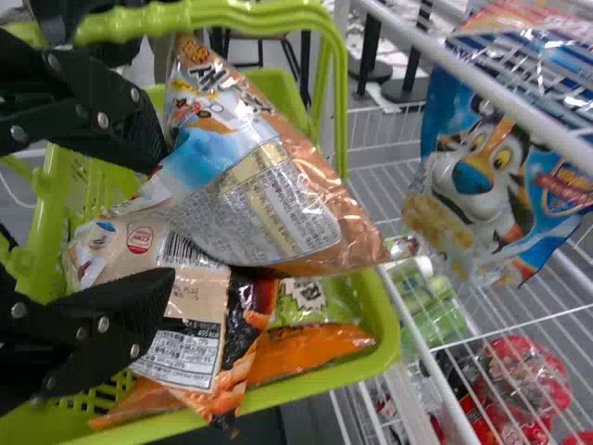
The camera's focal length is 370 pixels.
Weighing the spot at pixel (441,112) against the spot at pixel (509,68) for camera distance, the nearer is the spot at pixel (509,68).
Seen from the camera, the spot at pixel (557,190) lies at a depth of 35.3 centimeters.
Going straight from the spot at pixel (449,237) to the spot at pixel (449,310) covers 28.0 centimeters.
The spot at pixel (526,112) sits 21.5 centimeters from the camera.
